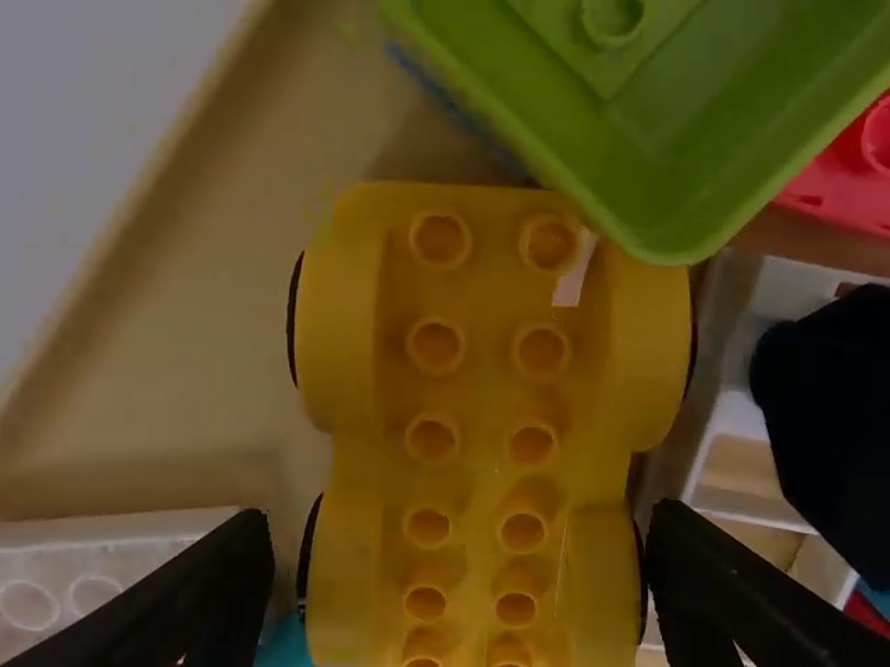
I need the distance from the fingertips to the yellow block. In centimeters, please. Roughly 2.8 centimeters
